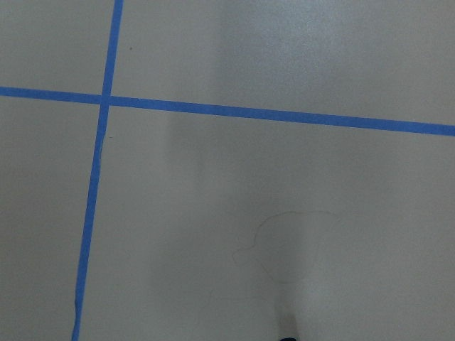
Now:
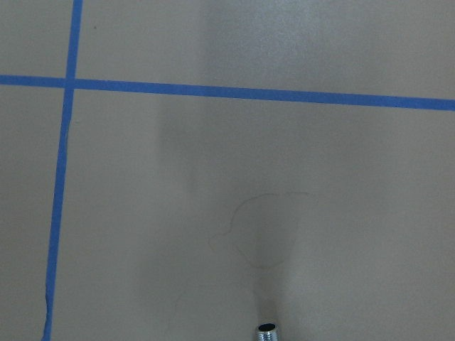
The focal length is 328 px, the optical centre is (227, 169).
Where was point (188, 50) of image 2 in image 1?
[219, 72]
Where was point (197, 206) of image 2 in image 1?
[222, 221]
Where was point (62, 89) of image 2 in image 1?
[98, 106]
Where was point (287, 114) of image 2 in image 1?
[312, 135]
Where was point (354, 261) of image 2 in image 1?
[373, 280]
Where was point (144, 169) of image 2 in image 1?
[173, 184]
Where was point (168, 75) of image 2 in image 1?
[198, 95]
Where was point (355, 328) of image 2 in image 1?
out of view
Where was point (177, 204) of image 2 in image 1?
[203, 219]
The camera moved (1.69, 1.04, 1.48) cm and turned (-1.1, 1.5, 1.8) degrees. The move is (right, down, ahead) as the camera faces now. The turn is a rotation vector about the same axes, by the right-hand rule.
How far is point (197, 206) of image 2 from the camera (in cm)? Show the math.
Match in image 1: (222, 221)
Lens distortion: small
With the camera's turn undone = (222, 221) rotated by (1.1, -1.5, -1.8) degrees = (215, 215)
Shift in x = 215 − 197 = 18 px
Pixels from centre = 215 − 227 = -12 px
Depth = (focal length × move right − pixels from centre × move ahead) / shift = (328 × 1.69 − (-12) × 1.48) / 18 = (554.32 − (-17.76)) / 18 = 572.08 / 18 = 31.8 cm
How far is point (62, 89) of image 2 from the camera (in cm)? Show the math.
Match in image 1: (98, 106)
Lens distortion: small
With the camera's turn undone = (98, 106) rotated by (1.1, -1.5, -1.8) degrees = (85, 103)
Shift in x = 85 − 62 = 23 px
Pixels from centre = 85 − 227 = -142 px
Depth = (focal length × move right − pixels from centre × move ahead) / shift = (328 × 1.69 − (-142) × 1.48) / 23 = (554.32 − (-210.16)) / 23 = 764.48 / 23 = 33.2 cm
